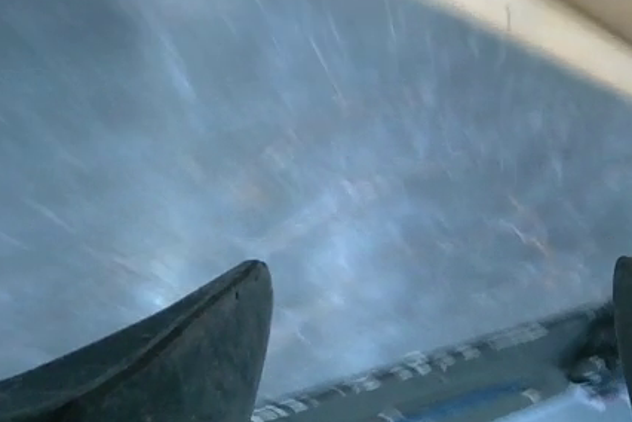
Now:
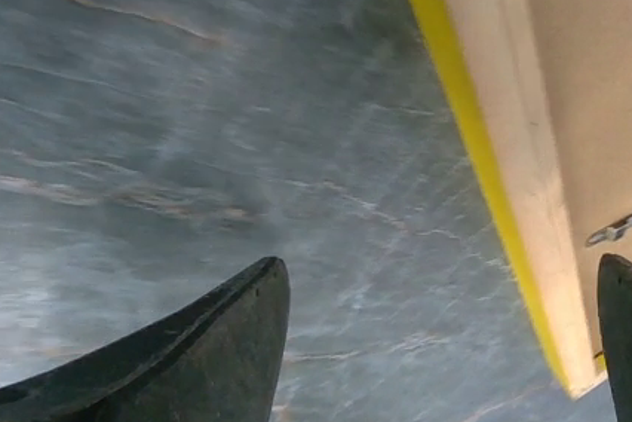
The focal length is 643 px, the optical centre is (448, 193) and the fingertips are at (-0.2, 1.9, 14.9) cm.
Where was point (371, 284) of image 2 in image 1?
[561, 155]
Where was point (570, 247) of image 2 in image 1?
out of view
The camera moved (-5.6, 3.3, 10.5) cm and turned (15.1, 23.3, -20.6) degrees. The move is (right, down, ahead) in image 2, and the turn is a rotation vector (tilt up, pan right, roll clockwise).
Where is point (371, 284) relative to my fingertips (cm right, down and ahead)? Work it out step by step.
In image 1: (561, 155)
Lens distortion: small
With the camera's turn undone = (561, 155) rotated by (-15.1, -23.3, 20.6) degrees = (274, 321)
Shift in x = 274 - 371 = -97 px
Pixels from centre = 274 - 448 = -174 px
Depth = (focal length * move right - pixels from centre * move ahead) / shift = (643 * (-5.6) - (-174) * 10.5) / (-97) = (-3600.8 - (-1827)) / (-97) = -1773.8 / (-97) = 18.3 cm
Right of the camera = (x - centre x) * depth / focal length = (371 - 448) * 18.3 / 643 = -2.2 cm
Down from the camera = (y - centre y) * depth / focal length = (284 - 193) * 18.3 / 643 = 2.6 cm
From the fingertips = (right, down, depth) - fingertips = (-2.2, 2.6, 18.3) - (-0.2, 1.9, 14.9) = (-2.0, 0.7, 3.4) cm
If I closed now, would that point be between the fingertips? no
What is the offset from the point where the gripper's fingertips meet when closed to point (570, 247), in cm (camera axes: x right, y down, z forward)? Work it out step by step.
In image 1: out of view, so can't triangulate
Depth ≈ 20.8 cm
Right of the camera = (x - centre x) * depth / focal length = (570 - 448) * 20.8 / 643 = 3.9 cm
Down from the camera = (y - centre y) * depth / focal length = (247 - 193) * 20.8 / 643 = 1.7 cm
From the fingertips = (right, down, depth) - fingertips = (3.9, 1.7, 20.8) - (-0.2, 1.9, 14.9) = (4.1, -0.2, 5.9) cm
If I closed now, would that point be between the fingertips? no
